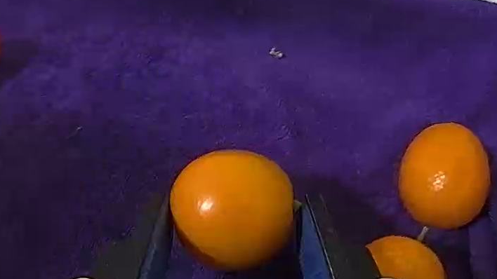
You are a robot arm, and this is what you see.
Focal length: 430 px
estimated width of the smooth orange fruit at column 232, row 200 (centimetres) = 3.2
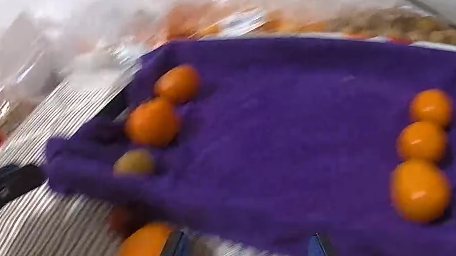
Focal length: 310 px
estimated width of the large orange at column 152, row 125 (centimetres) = 4.4
